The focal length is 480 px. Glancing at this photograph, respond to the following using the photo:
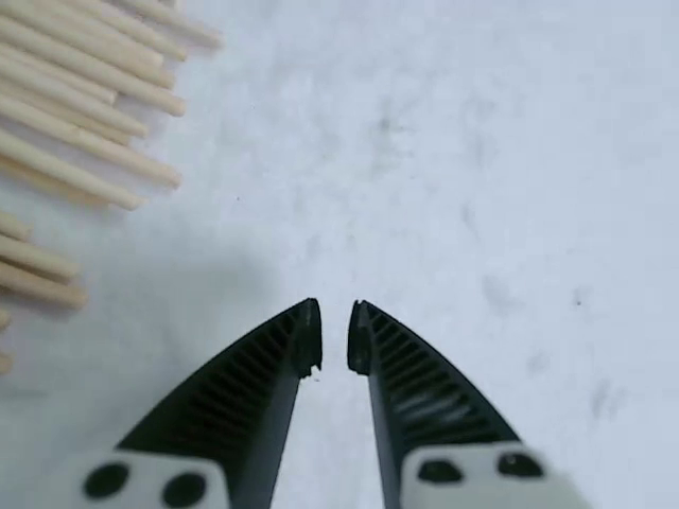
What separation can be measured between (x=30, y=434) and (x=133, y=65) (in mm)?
114

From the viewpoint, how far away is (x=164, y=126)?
0.534 ft

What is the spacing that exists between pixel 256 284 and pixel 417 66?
11.8 cm

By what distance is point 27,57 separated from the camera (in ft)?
0.459

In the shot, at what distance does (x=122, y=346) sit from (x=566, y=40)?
252 millimetres

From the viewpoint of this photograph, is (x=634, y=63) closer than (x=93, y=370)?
No

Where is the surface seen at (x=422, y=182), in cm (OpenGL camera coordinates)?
(3.1, 3.1, -20.5)

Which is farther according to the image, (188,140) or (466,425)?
(188,140)

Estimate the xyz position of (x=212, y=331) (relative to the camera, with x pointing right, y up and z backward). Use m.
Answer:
(-0.047, -0.026, -0.163)

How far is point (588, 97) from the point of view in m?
0.253

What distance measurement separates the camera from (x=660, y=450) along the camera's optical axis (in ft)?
0.822

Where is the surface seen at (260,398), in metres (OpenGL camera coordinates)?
(-0.018, -0.029, -0.098)

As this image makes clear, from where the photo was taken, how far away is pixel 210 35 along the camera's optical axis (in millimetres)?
169

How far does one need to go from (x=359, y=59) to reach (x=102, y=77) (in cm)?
9.7

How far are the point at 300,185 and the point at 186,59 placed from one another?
5.8 centimetres

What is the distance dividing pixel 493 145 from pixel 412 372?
15.1cm

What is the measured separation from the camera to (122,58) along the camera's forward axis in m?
0.149

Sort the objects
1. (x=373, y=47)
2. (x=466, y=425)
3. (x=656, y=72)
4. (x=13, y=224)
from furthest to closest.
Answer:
1. (x=656, y=72)
2. (x=373, y=47)
3. (x=13, y=224)
4. (x=466, y=425)

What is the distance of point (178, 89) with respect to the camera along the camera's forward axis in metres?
0.166

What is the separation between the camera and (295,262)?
17.8 centimetres

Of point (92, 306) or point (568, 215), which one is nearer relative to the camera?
point (92, 306)

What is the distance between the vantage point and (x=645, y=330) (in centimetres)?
25.5

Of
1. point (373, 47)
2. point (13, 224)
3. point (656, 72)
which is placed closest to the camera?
point (13, 224)
